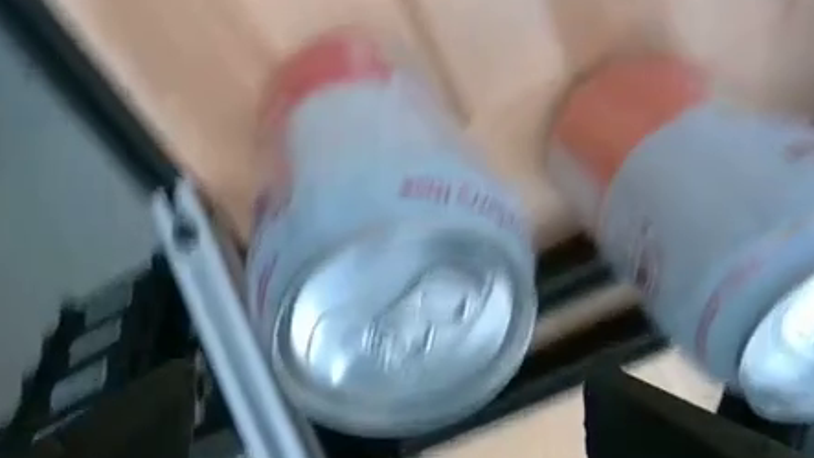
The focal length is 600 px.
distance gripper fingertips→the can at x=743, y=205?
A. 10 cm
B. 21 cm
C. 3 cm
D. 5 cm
A.
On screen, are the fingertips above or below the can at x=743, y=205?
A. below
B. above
A.
